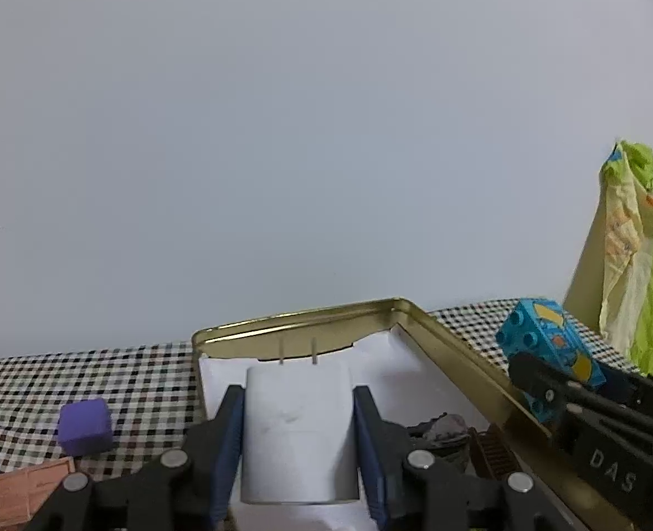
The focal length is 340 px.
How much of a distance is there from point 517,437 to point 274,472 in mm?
197

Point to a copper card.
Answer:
[25, 494]

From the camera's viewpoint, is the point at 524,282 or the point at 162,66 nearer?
the point at 162,66

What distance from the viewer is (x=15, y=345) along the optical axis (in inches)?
9.45

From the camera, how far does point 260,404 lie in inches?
3.40

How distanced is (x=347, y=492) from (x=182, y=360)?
237 millimetres

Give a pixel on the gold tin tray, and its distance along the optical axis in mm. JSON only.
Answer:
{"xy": [463, 358], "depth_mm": 241}

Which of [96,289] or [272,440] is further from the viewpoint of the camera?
[96,289]

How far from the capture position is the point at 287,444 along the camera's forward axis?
80 mm

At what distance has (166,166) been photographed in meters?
0.248

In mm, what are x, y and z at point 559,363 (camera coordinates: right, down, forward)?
(111, 42, 129)

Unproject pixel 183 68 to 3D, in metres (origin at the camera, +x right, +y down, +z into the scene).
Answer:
(-0.108, -0.161, 0.221)

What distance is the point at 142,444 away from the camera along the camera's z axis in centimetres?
17.8

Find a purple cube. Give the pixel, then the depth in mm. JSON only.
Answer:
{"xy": [85, 425], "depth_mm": 162}

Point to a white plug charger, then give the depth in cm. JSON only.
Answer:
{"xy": [299, 433], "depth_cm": 8.3}

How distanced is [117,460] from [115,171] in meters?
0.220

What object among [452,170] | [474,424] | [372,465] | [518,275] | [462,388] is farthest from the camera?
[518,275]

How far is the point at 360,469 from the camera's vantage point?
0.082 m

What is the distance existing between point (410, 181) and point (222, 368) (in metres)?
0.241

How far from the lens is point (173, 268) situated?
280 mm

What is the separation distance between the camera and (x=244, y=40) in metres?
0.227
